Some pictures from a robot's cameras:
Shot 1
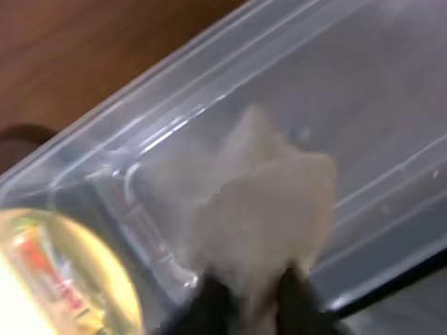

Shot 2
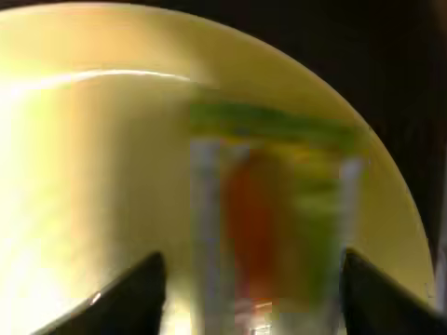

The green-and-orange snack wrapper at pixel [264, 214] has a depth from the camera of 9.8 cm.
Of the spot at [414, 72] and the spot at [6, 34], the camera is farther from the spot at [414, 72].
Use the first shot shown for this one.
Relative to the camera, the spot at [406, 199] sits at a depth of 22.2 cm.
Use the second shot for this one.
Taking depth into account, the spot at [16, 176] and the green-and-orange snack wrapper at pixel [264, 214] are 7.9 cm apart.
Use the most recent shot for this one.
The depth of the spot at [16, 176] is 9.8 cm.
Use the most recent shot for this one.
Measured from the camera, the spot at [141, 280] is 7.7 cm away.
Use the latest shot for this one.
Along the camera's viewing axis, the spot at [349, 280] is 7.5 cm out.
